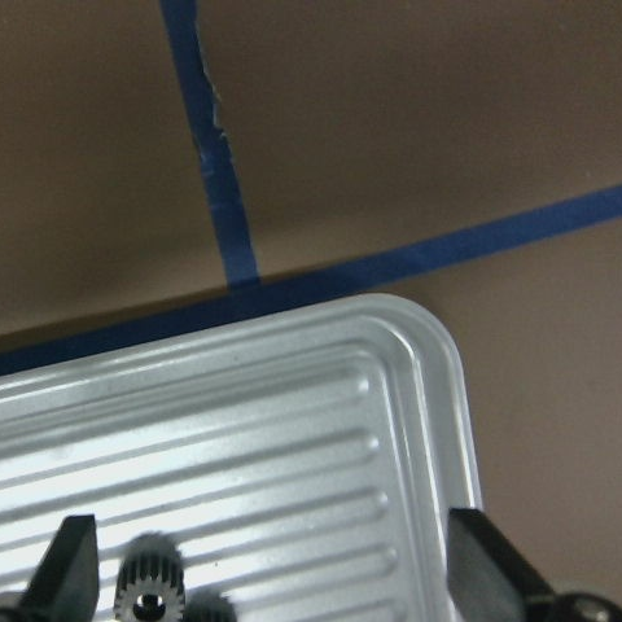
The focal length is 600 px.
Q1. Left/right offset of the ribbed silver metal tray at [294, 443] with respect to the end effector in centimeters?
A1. Right 1.0cm.

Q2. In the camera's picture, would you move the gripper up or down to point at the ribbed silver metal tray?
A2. Up.

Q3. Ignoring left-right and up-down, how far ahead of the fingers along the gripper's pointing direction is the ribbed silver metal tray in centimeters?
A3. 2.8cm.

